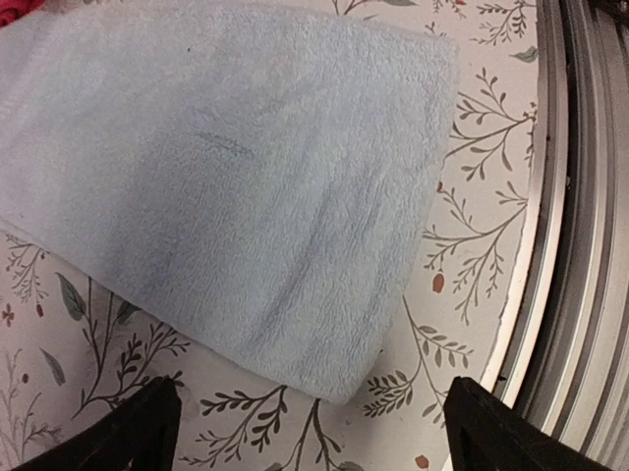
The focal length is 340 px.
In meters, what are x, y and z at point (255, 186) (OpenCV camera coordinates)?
(-0.025, -0.019, 0.145)

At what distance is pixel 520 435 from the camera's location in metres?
0.06

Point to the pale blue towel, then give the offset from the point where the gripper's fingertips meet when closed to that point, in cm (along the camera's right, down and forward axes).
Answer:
[226,186], offset (-3.8, -7.1, 5.2)

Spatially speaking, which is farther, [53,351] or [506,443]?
[53,351]

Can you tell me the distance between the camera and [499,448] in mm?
62

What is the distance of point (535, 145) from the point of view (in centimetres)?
15.1

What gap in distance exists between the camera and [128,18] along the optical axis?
0.17m

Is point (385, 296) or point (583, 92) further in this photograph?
point (583, 92)

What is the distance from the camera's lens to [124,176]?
15.0 centimetres

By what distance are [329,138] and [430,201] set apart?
0.177ft

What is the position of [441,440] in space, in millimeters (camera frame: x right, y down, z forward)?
(61, 98, 128)

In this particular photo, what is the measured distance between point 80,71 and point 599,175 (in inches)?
13.15

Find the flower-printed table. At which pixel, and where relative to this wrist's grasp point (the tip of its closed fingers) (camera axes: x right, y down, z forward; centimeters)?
(462, 245), offset (6.9, -4.5, 5.0)

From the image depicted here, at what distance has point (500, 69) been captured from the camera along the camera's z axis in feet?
0.52

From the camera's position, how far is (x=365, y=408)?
0.438 feet

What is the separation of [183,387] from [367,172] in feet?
0.43

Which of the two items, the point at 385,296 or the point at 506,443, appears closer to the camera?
the point at 506,443

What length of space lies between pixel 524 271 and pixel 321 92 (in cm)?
13.6

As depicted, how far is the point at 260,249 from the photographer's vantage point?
0.14 meters
